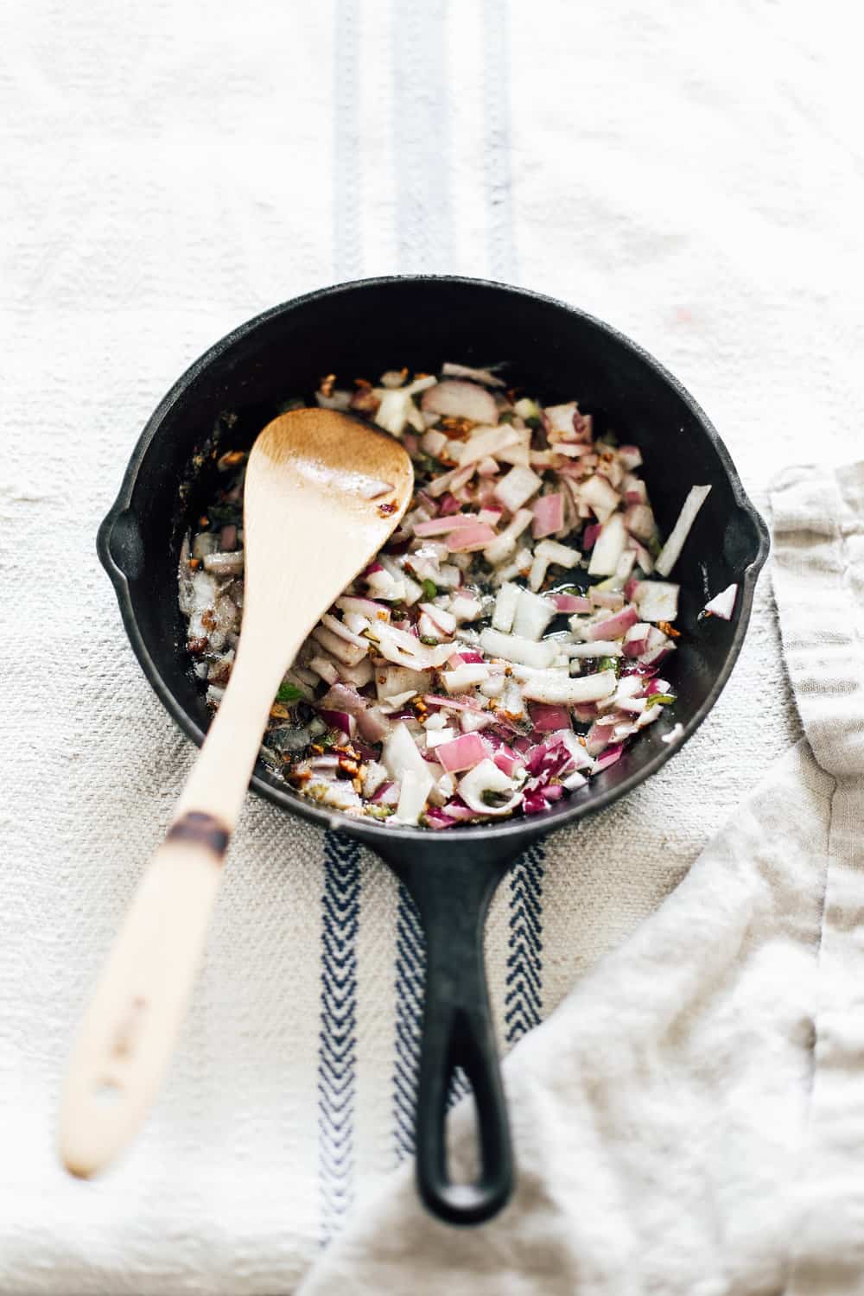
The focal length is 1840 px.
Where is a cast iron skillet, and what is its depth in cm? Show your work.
Pixel: (545, 373)
Endpoints: (403, 282), (506, 1197)
Apparent span = √((506 − 403)² + (1197 − 282)²) = 921 px
True span ≈ 31.0 cm
Distance from the camera = focal length × true span ÷ apparent span = 1840 × 31.0 ÷ 921 = 61.9 cm
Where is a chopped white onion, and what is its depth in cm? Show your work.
Pixel: (682, 529)
Endpoints: (659, 573), (702, 486)
Apparent span = √((702 − 659)² + (573 − 486)²) = 97 px
True span ≈ 3.4 cm
Distance from the camera = focal length × true span ÷ apparent span = 1840 × 3.4 ÷ 97 = 64.5 cm
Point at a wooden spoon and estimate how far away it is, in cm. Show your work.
Pixel: (282, 601)
Endpoints: (75, 1172), (350, 420)
Apparent span = √((350 − 75)² + (1172 − 420)²) = 801 px
True span ≈ 24.0 cm
Distance from the camera = focal length × true span ÷ apparent span = 1840 × 24.0 ÷ 801 = 55.1 cm
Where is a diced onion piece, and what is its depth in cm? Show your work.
Pixel: (568, 687)
Endpoints: (522, 689), (617, 683)
Apparent span = √((617 − 522)² + (689 − 683)²) = 95 px
True span ≈ 3.2 cm
Distance from the camera = focal length × true span ÷ apparent span = 1840 × 3.2 ÷ 95 = 62.0 cm
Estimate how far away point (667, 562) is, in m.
0.64
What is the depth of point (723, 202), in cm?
71.7
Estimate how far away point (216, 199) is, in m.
0.70
